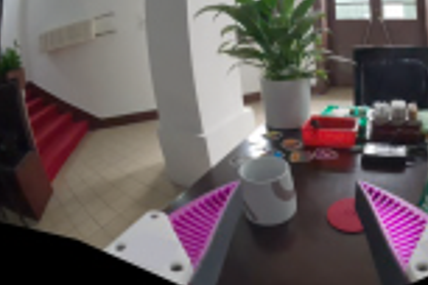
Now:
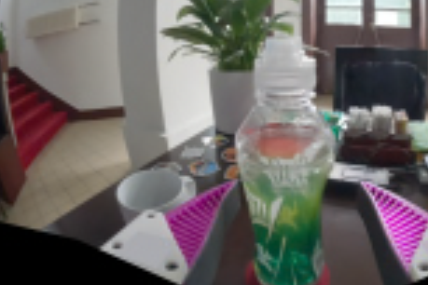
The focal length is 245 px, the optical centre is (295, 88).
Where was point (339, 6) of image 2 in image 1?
[348, 2]
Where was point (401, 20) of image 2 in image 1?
[407, 13]
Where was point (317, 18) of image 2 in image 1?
[327, 15]
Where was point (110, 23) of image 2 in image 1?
[127, 32]
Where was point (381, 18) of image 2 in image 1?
[389, 11]
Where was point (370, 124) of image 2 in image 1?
[390, 114]
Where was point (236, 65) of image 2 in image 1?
[284, 75]
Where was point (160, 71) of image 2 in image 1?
[196, 78]
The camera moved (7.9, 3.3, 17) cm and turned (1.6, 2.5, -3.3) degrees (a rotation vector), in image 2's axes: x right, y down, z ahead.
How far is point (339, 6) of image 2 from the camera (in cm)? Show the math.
Same point in image 1: (348, 2)
Lens distortion: too large to triangulate
Estimated depth ≈ 352.6 cm
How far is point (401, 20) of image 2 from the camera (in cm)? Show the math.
Same point in image 1: (407, 13)
Lens distortion: too large to triangulate
Estimated depth ≈ 325.7 cm
